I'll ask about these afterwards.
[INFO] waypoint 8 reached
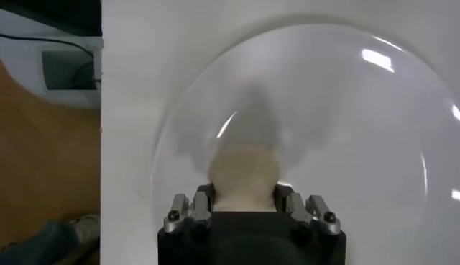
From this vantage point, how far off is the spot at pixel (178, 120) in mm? 226 millimetres
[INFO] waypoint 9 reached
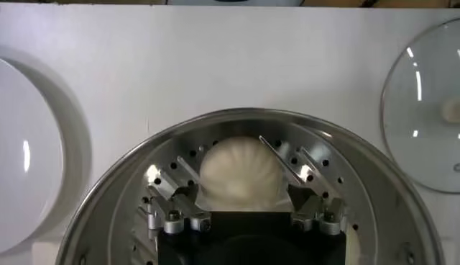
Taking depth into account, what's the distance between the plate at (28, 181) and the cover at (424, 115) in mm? 651 millimetres
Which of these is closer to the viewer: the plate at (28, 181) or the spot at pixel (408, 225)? The spot at pixel (408, 225)
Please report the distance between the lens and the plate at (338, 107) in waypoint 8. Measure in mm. 242 millimetres
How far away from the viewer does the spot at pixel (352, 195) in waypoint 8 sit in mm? 249 millimetres
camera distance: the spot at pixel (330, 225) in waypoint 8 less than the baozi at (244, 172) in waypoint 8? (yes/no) Yes
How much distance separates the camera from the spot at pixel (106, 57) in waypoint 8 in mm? 247 millimetres
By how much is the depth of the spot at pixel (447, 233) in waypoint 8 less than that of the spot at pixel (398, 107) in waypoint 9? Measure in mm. 141 millimetres
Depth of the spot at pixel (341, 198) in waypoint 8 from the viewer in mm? 249 millimetres
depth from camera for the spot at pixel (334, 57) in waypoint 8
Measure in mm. 233 millimetres
